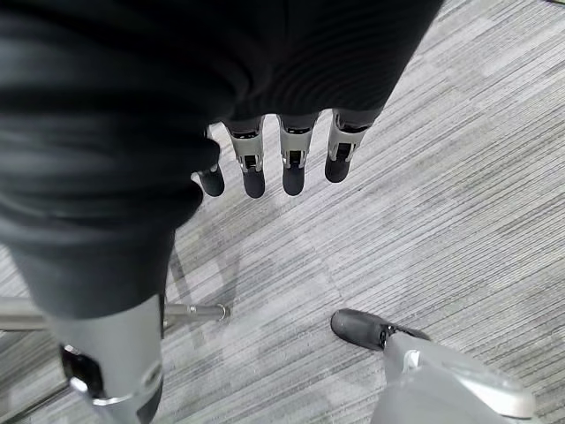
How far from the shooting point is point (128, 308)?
0.228 ft

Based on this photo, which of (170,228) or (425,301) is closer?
(170,228)

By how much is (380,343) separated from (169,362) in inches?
20.80

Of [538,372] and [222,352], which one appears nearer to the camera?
[538,372]

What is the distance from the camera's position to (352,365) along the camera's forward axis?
0.57 meters

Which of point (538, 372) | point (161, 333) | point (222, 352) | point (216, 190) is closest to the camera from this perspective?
point (161, 333)

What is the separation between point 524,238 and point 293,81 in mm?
658

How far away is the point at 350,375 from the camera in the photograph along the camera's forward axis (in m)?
0.57

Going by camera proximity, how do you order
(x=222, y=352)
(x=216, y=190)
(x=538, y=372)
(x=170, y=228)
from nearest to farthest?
(x=170, y=228)
(x=216, y=190)
(x=538, y=372)
(x=222, y=352)

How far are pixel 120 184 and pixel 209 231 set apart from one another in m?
0.71

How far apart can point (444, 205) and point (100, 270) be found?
0.66 meters

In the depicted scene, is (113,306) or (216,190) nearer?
(113,306)

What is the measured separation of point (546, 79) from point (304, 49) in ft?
2.62

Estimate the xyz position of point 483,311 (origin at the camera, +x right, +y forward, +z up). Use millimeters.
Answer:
(406, 521, -160)

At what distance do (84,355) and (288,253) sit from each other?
60.1 cm

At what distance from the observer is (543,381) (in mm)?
472

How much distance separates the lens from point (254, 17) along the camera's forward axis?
0.170 ft

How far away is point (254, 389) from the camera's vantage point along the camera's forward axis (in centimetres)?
62.9

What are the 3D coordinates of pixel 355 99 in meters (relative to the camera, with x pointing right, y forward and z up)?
(0.028, 0.089, 0.041)

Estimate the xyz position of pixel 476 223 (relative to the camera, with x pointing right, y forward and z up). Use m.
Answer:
(0.415, 0.552, 0.007)

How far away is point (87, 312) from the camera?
6.5cm

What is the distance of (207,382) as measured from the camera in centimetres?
67.0

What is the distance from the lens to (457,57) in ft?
2.05
